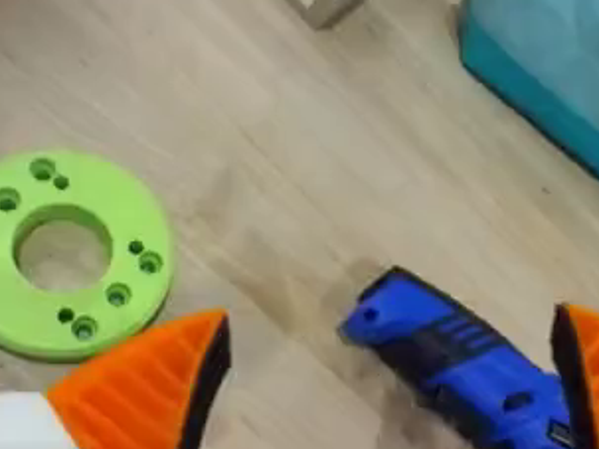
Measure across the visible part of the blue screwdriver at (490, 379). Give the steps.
True size: about 4.8 cm
Endpoints: (455, 426), (514, 349)
Apparent size = sqrt((514 - 455)^2 + (426 - 349)^2) = 97 px
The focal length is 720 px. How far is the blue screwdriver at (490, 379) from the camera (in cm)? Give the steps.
Distance from the camera = focal length * true size / apparent size = 720 * 4.8 / 97 = 35.6 cm
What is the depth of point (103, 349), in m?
0.297
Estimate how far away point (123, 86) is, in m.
0.342
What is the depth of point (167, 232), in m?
0.313
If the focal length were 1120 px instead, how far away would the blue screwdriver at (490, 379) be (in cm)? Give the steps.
Distance from the camera = focal length * true size / apparent size = 1120 * 4.8 / 97 = 55.4 cm
